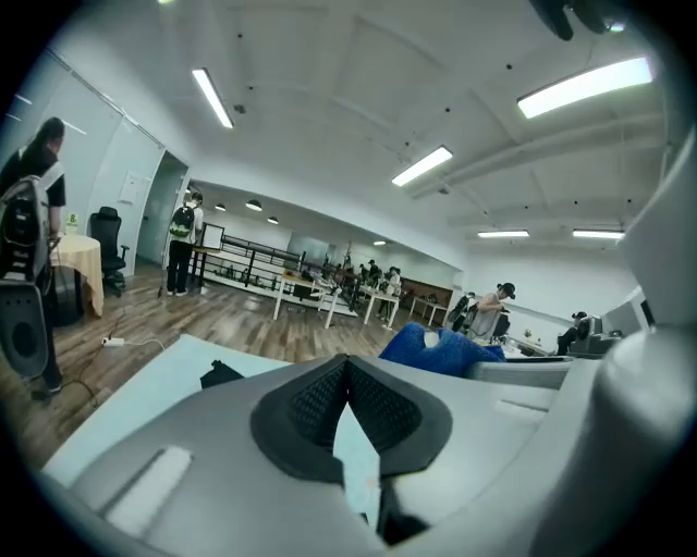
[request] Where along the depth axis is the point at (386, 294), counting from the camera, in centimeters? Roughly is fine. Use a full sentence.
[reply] The z-distance from the camera to the point at (386, 294) is 429 centimeters.
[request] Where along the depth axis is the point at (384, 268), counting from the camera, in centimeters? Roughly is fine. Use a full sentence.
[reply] The z-distance from the camera to the point at (384, 268) is 607 centimeters.
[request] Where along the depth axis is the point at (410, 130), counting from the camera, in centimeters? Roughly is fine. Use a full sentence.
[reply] The z-distance from the camera to the point at (410, 130) is 215 centimeters.
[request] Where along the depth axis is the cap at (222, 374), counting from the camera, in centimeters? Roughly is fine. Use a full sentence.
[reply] The z-distance from the camera to the cap at (222, 374) is 27 centimeters.
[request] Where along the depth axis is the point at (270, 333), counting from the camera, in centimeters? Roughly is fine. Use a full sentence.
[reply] The z-distance from the camera to the point at (270, 333) is 209 centimeters.
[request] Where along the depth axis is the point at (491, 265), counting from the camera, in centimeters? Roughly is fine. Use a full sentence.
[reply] The z-distance from the camera to the point at (491, 265) is 417 centimeters.
